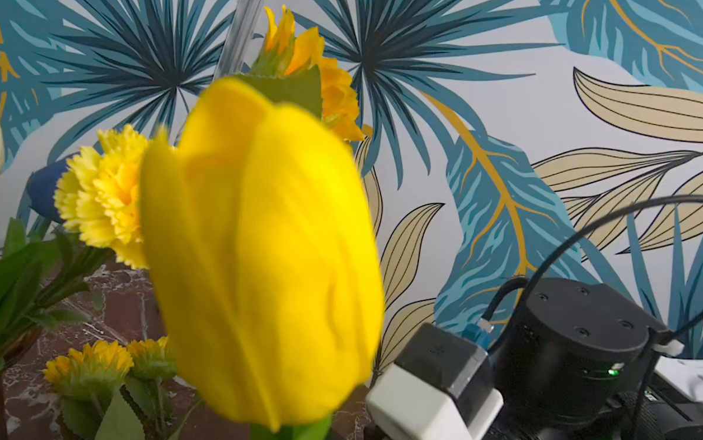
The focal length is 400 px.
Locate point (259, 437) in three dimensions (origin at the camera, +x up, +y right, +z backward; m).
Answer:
(-0.042, -0.019, -0.076)

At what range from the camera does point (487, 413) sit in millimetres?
175

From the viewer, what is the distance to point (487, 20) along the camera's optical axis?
67.6cm

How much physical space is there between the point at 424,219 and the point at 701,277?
369 mm

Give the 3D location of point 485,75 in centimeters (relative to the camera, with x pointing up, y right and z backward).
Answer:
(20.3, 19.6, -68.4)

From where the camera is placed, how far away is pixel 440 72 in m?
0.704

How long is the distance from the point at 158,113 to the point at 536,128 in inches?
25.52

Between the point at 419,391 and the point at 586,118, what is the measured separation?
1.972ft

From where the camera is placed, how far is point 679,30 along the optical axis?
2.002 feet

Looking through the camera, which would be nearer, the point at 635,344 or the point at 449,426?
the point at 449,426

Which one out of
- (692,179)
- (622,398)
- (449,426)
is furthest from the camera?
(692,179)

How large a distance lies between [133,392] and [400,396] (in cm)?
40.7

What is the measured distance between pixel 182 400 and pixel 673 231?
708mm

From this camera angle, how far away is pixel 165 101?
0.738 m

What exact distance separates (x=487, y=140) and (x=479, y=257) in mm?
176

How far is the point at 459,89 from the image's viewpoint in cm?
69.8

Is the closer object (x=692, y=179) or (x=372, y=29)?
(x=692, y=179)

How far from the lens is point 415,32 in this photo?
0.712 m

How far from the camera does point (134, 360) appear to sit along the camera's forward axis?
44.7cm

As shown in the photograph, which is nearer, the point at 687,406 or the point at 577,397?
the point at 577,397

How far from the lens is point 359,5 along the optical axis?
0.738 metres

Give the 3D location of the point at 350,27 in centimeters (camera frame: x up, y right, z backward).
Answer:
(31.2, -1.0, -74.6)

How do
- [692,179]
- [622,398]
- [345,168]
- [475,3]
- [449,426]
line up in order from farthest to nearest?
[475,3]
[692,179]
[622,398]
[449,426]
[345,168]
